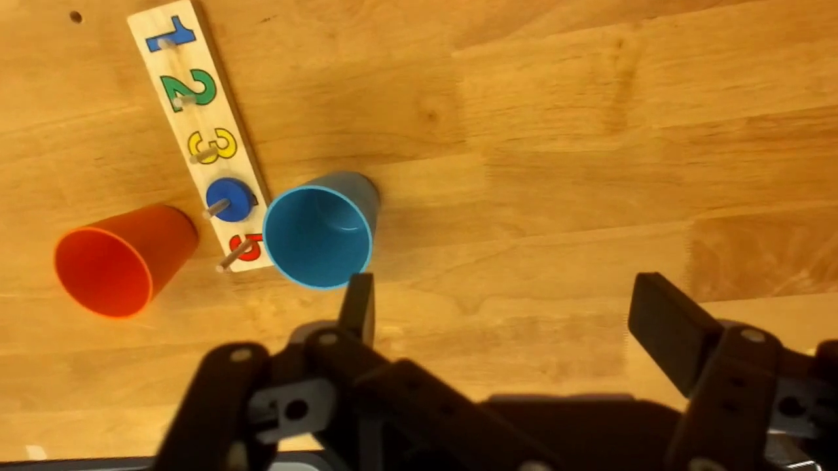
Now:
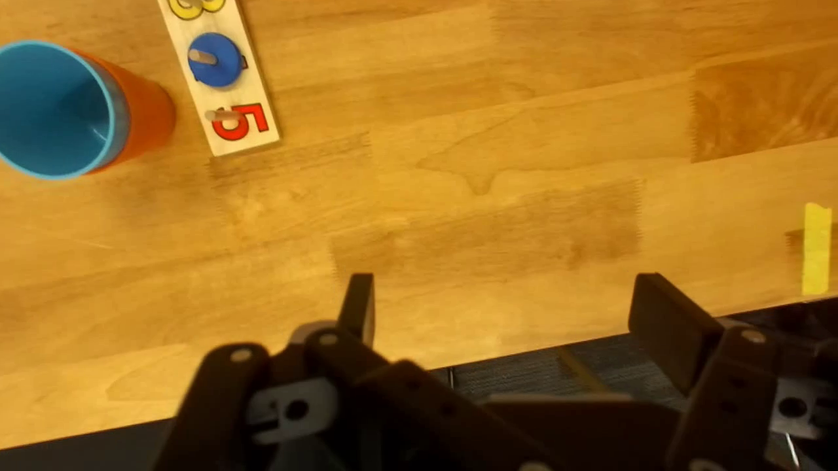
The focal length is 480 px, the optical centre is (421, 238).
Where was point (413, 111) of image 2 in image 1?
[408, 241]
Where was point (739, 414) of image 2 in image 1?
on the gripper
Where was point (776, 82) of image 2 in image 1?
[785, 236]
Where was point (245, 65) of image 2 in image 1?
[255, 202]
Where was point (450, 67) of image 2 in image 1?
[443, 206]
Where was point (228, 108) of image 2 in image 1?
[242, 236]
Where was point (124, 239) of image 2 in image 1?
[166, 324]
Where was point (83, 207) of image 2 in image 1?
hidden
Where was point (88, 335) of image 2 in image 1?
[142, 390]
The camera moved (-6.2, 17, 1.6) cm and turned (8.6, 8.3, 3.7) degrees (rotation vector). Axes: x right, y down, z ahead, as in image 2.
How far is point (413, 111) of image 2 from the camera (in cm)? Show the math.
In image 1: (408, 241)
Lens distortion: small
With the camera's turn undone = (408, 241) rotated by (-8.6, -8.3, -3.7) degrees = (340, 317)
Parallax in y = 317 - 111 = 206 px
Pixels from centre = 317 - 238 = 79 px
Depth = (focal length * move down - pixels from centre * move ahead) / parallax = (480 * 17 - 79 * 1.6) / 206 = (8160 - 126.4) / 206 = 8033.6 / 206 = 39.0 cm
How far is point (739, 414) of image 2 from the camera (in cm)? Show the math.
In image 1: it moves with the camera, so can't triangulate
Estimated depth ~ 8.3 cm
